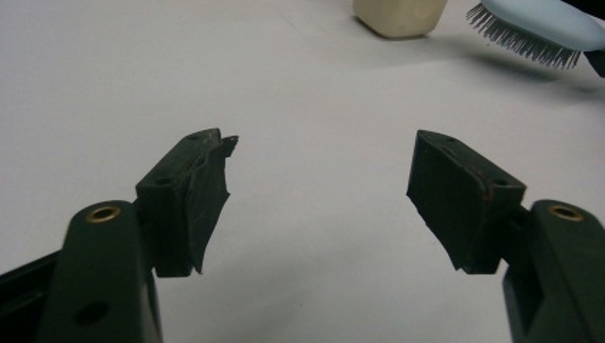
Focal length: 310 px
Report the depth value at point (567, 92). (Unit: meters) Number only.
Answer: 0.308
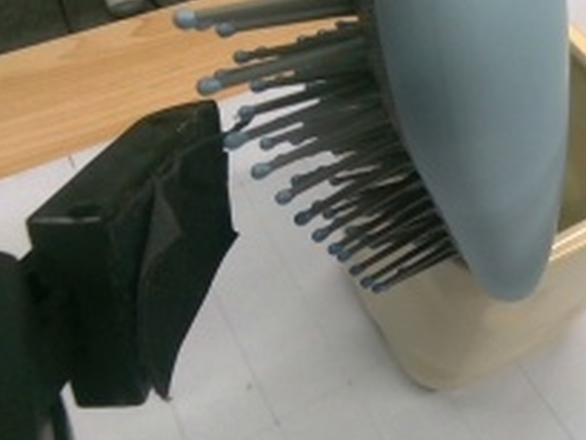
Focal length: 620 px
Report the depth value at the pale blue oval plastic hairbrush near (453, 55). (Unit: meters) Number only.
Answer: 0.064
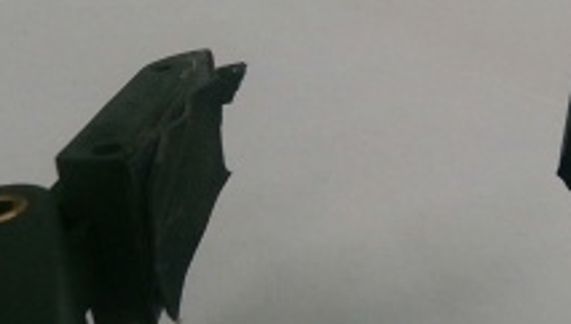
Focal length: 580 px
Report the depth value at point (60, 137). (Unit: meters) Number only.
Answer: 0.181
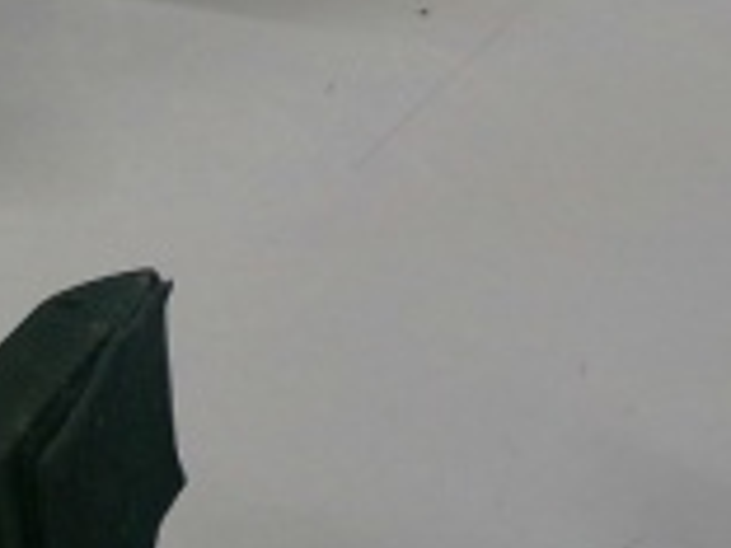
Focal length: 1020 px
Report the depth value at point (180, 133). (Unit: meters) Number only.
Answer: 0.267
